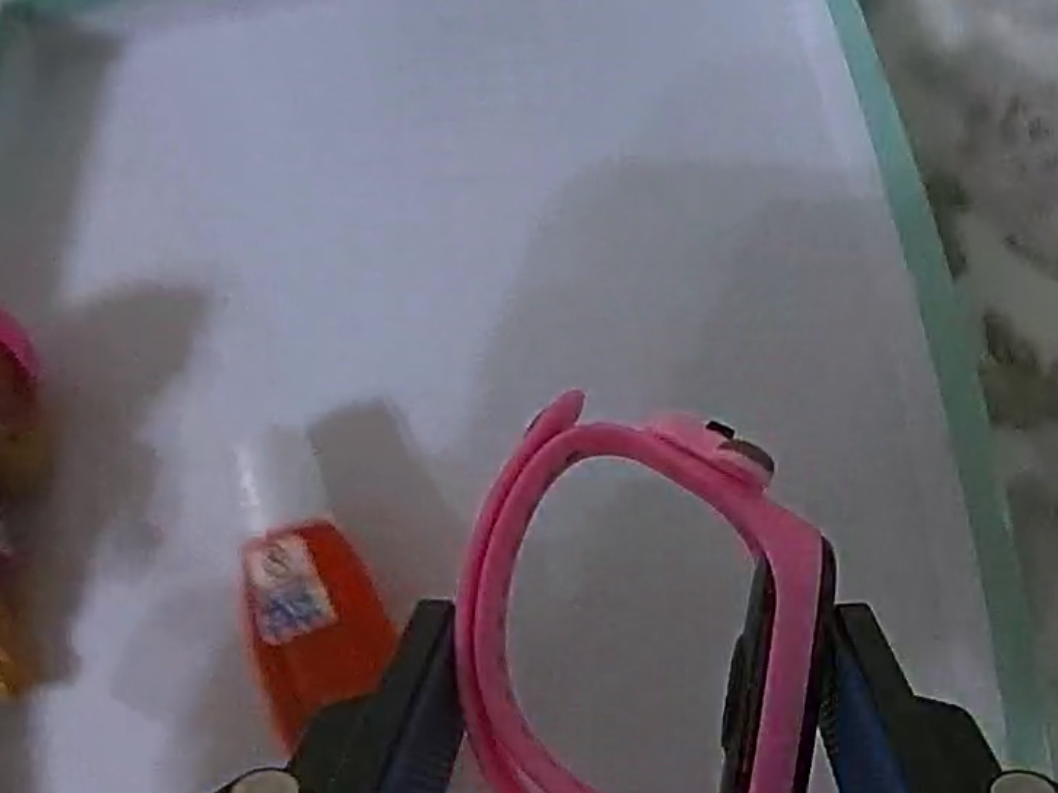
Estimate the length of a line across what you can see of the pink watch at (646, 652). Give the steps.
True size ≈ 4.6 cm
Opposite edges: (455, 622), (812, 679)
Size in pixels = √((812 - 455)² + (679 - 622)²) = 362 px
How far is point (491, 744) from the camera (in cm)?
11.0
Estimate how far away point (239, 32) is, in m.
0.215
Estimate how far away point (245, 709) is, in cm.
15.6
